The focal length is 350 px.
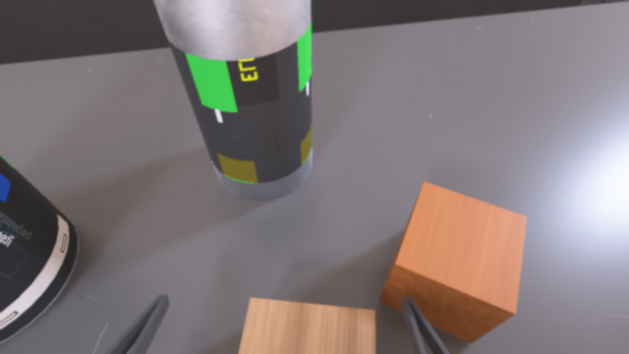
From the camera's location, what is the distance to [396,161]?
0.619ft

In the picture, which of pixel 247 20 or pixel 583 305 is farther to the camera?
pixel 583 305

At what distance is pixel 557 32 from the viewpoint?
26.7cm

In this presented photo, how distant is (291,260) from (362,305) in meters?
0.035

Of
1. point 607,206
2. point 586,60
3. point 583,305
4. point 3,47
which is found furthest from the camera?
point 3,47

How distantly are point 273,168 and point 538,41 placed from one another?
233 mm

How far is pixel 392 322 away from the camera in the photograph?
0.453ft

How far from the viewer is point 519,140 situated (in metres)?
0.198

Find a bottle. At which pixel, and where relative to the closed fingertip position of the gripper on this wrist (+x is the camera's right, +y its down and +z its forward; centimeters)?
(248, 88), offset (-1.3, -7.3, -0.1)

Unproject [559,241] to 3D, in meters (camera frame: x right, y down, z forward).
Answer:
(0.112, 0.029, 0.159)

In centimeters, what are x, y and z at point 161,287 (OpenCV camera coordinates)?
(-6.4, 4.6, 14.7)

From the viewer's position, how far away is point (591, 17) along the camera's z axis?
282mm

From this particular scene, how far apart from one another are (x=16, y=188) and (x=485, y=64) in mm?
266

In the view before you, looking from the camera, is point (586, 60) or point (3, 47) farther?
point (3, 47)

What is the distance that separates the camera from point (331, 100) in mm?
220

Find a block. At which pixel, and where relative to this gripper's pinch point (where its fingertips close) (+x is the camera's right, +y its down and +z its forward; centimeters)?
[458,263], offset (5.7, -1.5, -0.7)

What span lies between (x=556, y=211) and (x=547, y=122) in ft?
0.216

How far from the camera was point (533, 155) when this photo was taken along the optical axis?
191 mm

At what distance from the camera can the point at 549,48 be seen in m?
0.254
